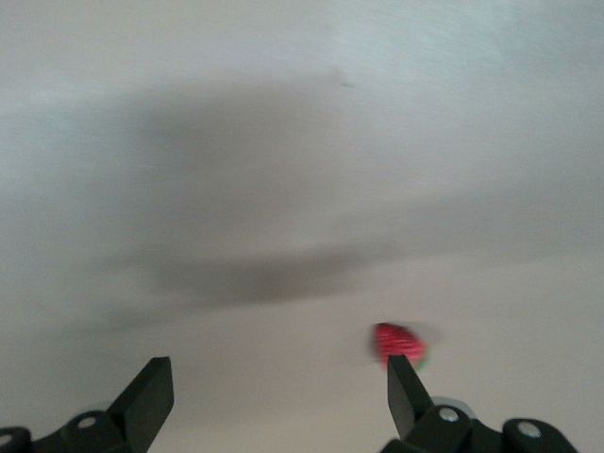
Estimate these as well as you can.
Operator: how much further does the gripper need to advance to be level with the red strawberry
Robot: 0.084 metres.
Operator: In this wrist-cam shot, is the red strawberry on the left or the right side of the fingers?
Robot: Right.
